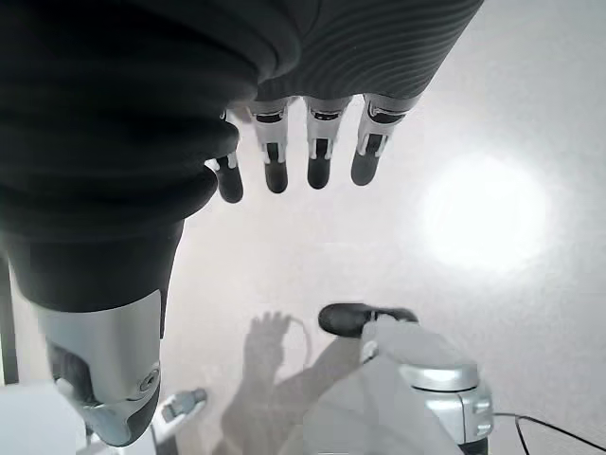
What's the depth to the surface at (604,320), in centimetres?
42 cm
